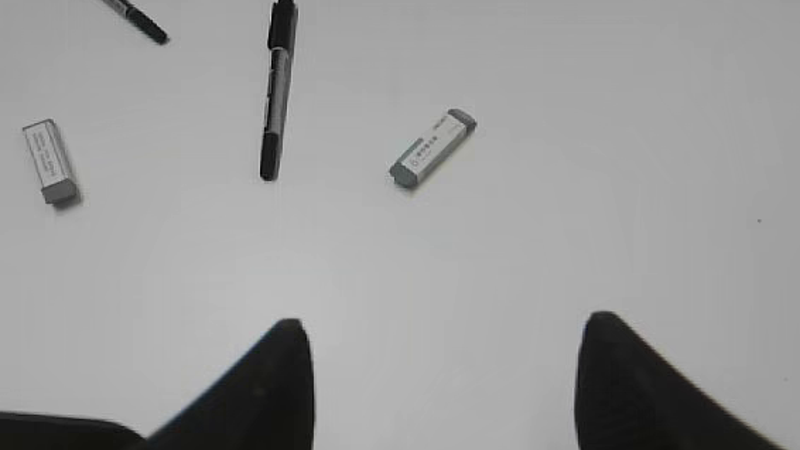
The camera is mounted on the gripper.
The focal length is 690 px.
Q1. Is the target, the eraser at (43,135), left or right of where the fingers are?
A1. Left.

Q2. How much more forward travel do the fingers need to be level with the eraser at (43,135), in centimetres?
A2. 28.1 centimeters.

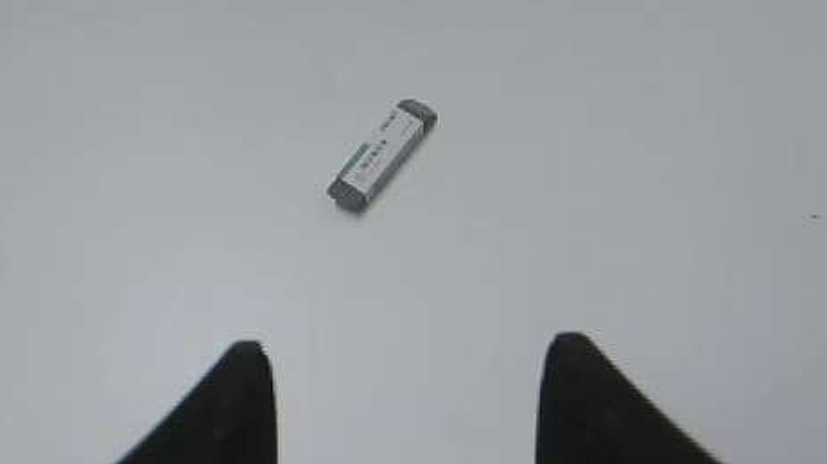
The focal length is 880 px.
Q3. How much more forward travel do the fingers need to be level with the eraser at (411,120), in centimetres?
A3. 27.3 centimeters.

